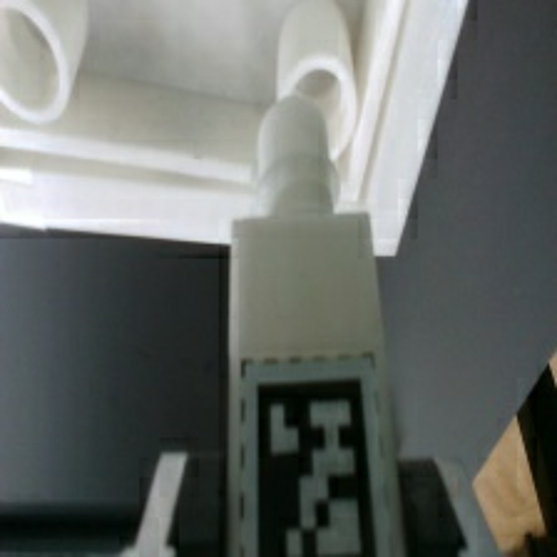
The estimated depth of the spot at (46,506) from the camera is 40.5 cm.
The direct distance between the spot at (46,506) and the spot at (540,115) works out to 46.5 cm.
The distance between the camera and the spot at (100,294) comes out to 25.9 cm.
